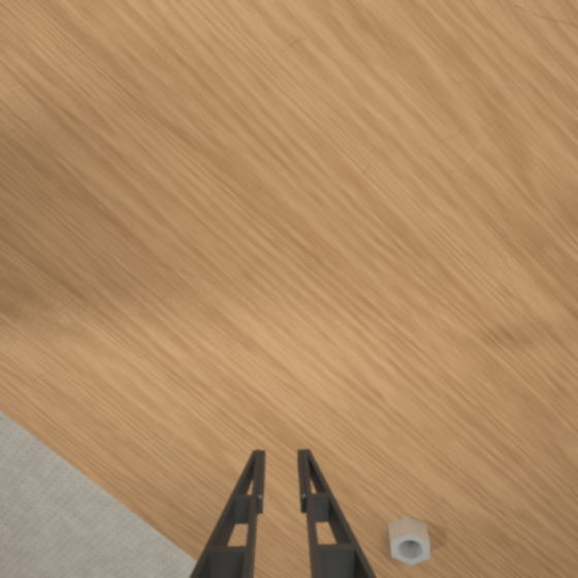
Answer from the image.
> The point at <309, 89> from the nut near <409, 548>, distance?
30.6 cm
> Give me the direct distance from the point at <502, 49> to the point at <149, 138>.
18.4 cm
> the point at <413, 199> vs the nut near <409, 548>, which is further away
the nut near <409, 548>
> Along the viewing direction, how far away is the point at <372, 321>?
22.9 cm
